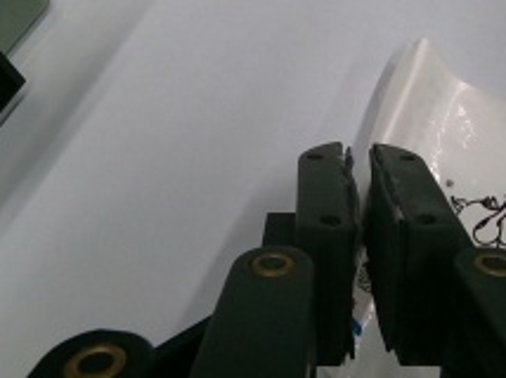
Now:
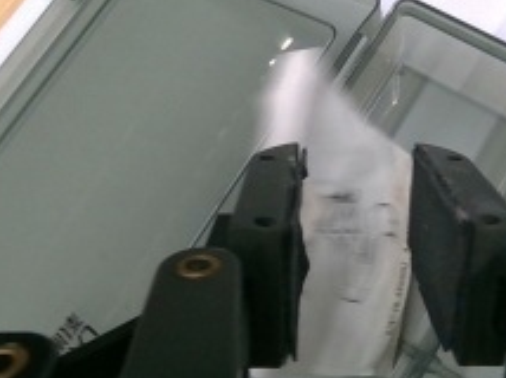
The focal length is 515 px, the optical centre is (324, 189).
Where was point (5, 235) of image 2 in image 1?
out of view
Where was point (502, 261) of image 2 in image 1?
on the gripper
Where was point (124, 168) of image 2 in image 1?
out of view
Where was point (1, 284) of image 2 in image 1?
out of view
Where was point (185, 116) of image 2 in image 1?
out of view
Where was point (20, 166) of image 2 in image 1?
out of view
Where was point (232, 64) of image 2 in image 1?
out of view
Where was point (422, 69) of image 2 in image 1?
out of view
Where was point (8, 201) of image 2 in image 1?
out of view
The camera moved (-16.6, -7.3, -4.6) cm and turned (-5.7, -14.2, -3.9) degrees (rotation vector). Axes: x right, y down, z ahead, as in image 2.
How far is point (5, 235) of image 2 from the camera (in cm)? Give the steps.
Match in image 1: out of view, so can't triangulate
Depth by eye ≈ 20.1 cm
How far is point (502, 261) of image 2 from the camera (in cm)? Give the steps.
Match in image 1: it moves with the camera, so can't triangulate
Depth by eye ≈ 7.5 cm
